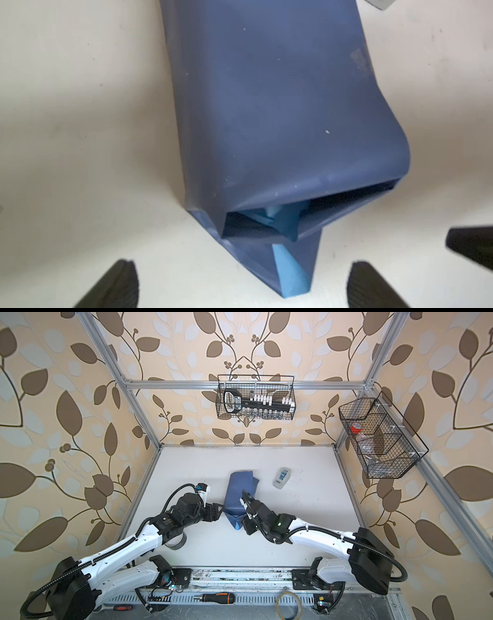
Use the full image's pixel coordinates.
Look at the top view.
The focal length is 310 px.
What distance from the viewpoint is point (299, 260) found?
0.831 feet

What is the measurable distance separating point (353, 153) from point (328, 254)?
0.363ft

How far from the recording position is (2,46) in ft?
0.617

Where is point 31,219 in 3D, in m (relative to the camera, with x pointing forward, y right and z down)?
(0.184, -0.127, 0.035)

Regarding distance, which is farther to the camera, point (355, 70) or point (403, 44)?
point (403, 44)

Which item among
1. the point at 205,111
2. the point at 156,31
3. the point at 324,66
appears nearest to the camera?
the point at 205,111

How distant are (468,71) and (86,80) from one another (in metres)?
0.466

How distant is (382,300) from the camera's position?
3.14 inches

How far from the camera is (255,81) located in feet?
0.577

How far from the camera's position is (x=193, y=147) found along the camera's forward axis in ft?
0.605

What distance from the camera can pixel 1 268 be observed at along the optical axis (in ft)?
0.577

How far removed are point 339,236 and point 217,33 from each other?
0.192m

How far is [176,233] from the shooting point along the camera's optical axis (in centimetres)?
21.8

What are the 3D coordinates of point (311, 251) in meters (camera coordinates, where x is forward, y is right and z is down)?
(0.259, 0.052, 0.071)

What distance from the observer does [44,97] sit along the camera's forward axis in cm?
19.5

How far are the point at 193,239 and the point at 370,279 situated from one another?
0.506ft

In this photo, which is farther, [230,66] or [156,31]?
[156,31]
